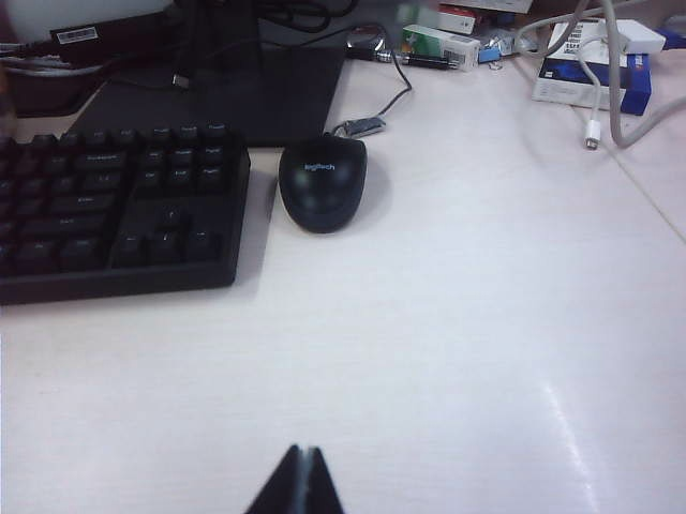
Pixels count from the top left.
The width of the mouse is 5.8 centimeters.
From where the picture was taken, the mouse is about 31.3 centimeters away.
